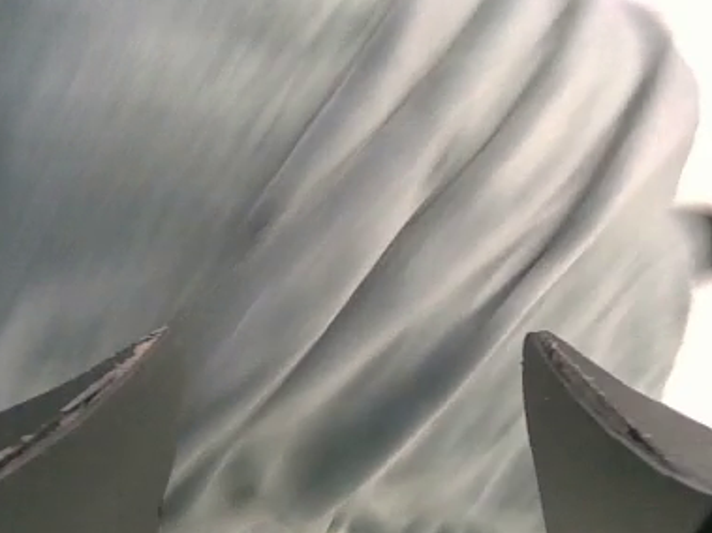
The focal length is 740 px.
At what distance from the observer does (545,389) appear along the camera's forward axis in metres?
0.13

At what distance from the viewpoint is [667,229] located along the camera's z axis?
0.33 metres

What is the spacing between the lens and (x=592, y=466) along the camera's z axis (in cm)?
10.0

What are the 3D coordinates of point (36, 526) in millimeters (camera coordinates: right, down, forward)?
(-37, 30, 87)

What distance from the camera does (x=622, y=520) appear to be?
8.7 cm

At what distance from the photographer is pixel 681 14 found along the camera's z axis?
0.63 m

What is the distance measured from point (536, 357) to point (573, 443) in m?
0.03

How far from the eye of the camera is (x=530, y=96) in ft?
0.90

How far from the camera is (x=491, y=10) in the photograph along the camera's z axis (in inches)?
10.50

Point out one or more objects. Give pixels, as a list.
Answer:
- grey folds (256, 139)

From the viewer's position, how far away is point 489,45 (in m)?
0.26

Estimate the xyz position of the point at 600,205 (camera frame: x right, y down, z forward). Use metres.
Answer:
(0.097, -0.024, 0.289)
